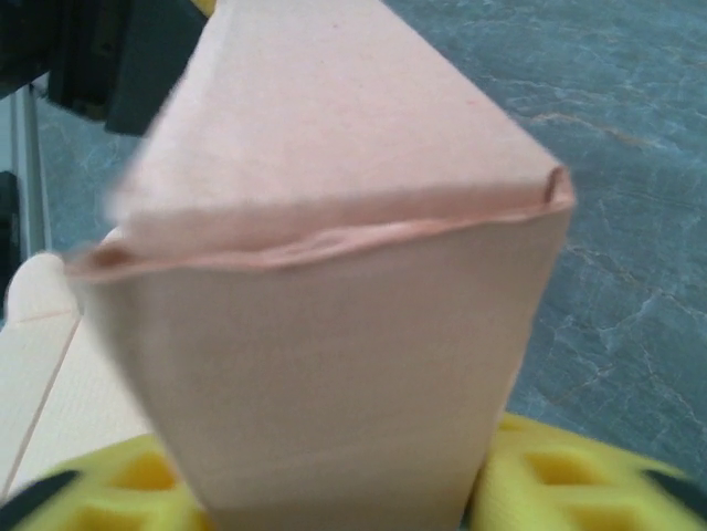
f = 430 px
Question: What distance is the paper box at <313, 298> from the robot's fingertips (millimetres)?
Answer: 55 millimetres

